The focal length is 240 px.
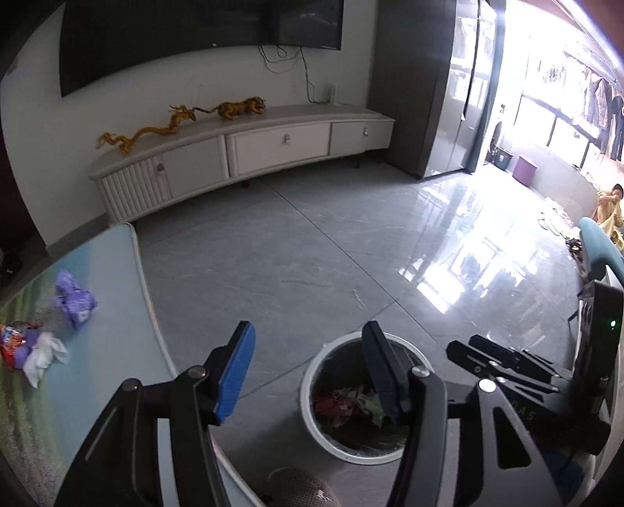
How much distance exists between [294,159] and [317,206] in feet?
1.018

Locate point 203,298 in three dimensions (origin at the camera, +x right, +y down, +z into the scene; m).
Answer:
(-0.362, 0.124, 0.760)

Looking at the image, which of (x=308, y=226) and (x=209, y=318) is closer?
(x=209, y=318)

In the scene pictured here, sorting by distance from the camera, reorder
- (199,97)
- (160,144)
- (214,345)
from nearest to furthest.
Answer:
(214,345)
(160,144)
(199,97)

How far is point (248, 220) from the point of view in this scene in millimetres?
1070

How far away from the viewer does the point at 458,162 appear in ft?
5.528

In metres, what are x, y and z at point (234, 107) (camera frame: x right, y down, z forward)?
(-0.369, -0.769, 0.959)

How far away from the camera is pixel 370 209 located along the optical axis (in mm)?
1199

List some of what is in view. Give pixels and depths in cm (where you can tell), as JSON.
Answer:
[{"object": "purple wrapper", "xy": [74, 300]}, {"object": "grey tiled floor", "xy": [312, 265], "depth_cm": 90.1}, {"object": "glass table", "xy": [117, 312]}, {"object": "long white cabinet", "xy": [250, 152], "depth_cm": 104.9}, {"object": "white tissue", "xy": [43, 355]}, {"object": "red packet", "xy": [12, 343]}]

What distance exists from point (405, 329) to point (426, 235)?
573 millimetres

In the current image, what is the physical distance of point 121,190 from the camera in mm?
752

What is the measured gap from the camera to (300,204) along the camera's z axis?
1.180m

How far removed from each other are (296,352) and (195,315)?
352 millimetres

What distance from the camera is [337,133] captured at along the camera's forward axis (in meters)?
1.246

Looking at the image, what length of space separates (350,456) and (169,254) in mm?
960

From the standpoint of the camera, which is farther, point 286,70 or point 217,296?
point 286,70

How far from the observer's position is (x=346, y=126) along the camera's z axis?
1.239m

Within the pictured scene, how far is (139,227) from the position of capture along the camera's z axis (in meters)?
1.006
